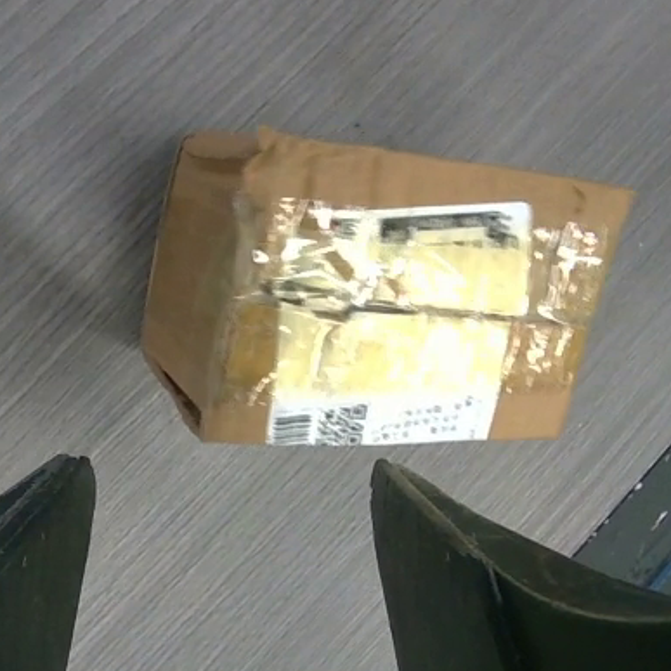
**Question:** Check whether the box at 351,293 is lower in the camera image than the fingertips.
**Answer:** no

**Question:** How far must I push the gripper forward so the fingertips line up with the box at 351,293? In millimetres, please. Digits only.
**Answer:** 45

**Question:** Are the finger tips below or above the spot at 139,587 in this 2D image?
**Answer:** above

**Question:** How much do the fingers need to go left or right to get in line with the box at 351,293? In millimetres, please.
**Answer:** 30 to the right

